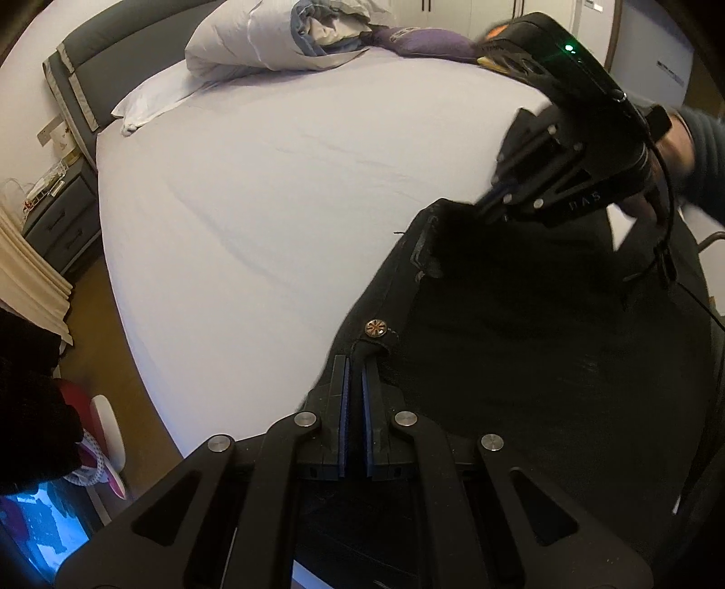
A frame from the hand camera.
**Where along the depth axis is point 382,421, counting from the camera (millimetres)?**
76 millimetres

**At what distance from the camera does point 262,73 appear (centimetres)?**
70.3 centimetres

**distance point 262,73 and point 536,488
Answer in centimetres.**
109.7 centimetres

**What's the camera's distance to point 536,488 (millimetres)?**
45 millimetres

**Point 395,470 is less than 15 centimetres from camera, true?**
yep

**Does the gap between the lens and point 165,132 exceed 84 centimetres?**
nope

